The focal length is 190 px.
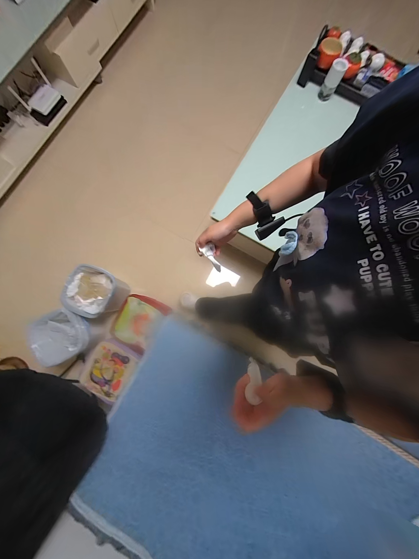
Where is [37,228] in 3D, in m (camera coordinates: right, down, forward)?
(-1.336, -0.392, 1.497)

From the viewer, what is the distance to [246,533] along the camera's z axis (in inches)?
29.23

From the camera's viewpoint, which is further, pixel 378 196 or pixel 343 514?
pixel 343 514

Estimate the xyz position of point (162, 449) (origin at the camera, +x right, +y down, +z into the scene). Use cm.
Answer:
(-19.6, 70.3, 79.9)

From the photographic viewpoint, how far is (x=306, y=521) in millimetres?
741

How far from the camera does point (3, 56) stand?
3.426 feet

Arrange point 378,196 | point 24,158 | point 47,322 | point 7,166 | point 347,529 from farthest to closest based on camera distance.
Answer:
point 24,158 → point 7,166 → point 47,322 → point 347,529 → point 378,196

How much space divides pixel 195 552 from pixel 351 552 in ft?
1.88

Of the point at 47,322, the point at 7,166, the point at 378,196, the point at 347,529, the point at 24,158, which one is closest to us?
the point at 378,196

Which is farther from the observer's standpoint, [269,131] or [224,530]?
[269,131]

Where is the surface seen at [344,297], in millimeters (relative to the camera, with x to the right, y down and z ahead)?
(162, 21, 231)

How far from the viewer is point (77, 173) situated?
1.45m

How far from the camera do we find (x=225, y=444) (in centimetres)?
78.9

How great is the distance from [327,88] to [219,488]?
189.1cm

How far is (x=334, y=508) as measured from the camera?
756 mm

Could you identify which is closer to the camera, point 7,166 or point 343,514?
point 343,514

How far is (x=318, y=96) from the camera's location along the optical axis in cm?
102.5

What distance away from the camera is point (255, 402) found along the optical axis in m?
0.28

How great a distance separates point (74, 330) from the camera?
1.01m

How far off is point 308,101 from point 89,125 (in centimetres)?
152.7

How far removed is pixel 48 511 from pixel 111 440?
1.185 ft

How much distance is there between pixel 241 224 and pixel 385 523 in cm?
120.0

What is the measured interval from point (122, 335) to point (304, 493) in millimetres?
1030
